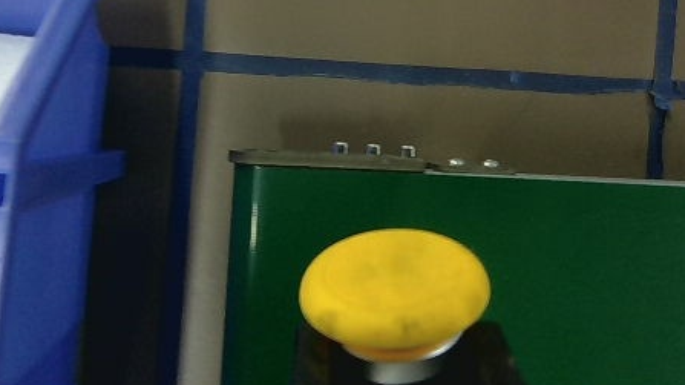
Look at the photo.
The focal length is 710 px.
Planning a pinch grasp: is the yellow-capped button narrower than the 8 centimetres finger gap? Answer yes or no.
Yes
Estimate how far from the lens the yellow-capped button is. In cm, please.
15.2 centimetres
